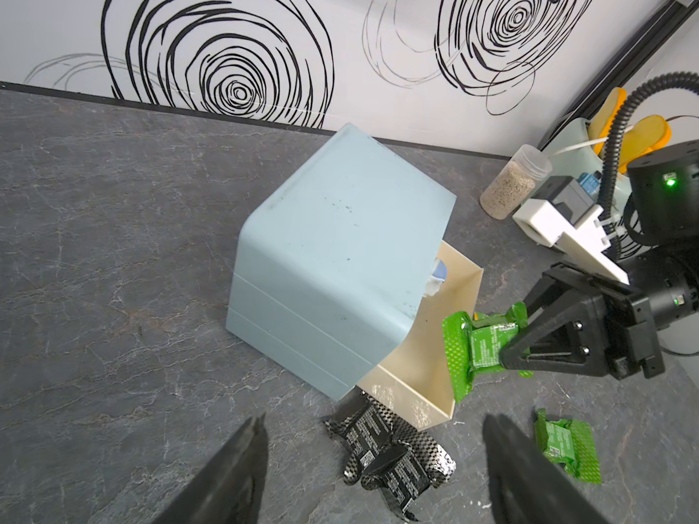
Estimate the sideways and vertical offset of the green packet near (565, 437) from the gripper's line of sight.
23.2 cm to the right; 29.6 cm down
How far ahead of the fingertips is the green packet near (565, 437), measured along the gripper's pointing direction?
19.9 cm
